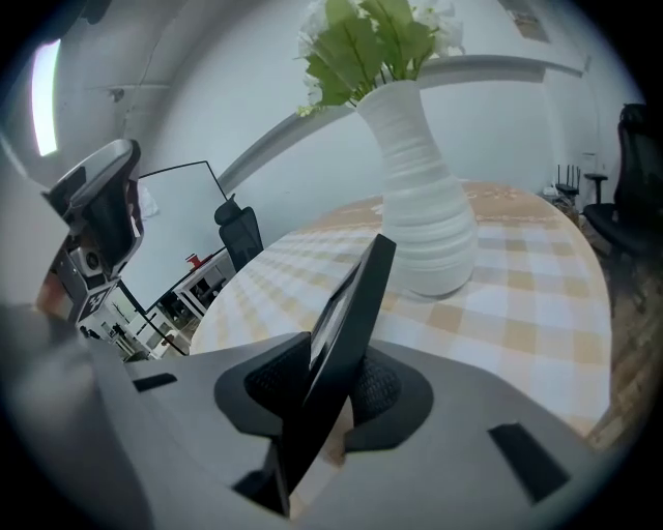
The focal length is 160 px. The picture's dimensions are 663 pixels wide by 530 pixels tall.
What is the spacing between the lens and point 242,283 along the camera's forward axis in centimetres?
47.5

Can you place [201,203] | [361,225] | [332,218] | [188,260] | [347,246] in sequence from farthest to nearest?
[201,203], [188,260], [332,218], [361,225], [347,246]

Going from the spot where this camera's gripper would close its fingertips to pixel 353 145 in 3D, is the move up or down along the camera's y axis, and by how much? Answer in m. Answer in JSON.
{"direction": "up", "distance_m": 0.864}

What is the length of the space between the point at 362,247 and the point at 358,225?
143 mm

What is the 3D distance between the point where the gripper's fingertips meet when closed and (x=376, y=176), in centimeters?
121.5

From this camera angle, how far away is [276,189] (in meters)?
1.33

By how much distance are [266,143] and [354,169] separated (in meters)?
0.78

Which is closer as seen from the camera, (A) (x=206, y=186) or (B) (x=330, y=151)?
(B) (x=330, y=151)

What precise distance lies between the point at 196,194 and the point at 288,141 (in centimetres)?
91.7

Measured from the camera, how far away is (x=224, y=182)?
139.9 centimetres

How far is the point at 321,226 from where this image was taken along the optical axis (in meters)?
0.62

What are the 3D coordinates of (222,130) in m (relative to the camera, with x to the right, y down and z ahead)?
(-0.962, -1.129, 0.979)

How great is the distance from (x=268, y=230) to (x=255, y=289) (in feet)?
4.52

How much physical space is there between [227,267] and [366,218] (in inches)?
95.48

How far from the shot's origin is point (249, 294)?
0.38 m

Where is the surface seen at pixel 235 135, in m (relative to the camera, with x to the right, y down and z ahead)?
(-0.803, -1.040, 0.989)

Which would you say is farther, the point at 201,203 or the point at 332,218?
the point at 201,203

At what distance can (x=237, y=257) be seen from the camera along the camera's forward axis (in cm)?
119.5

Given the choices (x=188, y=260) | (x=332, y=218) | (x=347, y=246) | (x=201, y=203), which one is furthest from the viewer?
(x=201, y=203)

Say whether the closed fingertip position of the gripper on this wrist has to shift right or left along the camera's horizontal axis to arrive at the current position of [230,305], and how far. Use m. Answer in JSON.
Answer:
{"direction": "left", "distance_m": 0.264}

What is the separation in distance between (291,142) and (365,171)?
2.069 feet

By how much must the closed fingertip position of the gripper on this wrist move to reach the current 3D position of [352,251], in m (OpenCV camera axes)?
(0.055, -0.068, 0.227)

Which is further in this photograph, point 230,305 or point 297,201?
point 297,201

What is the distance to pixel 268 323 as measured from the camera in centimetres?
24.4

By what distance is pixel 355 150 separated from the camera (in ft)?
3.25

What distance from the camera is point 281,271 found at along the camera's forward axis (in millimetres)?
411

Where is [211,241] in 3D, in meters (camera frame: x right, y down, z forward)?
(-1.031, -0.141, 1.158)
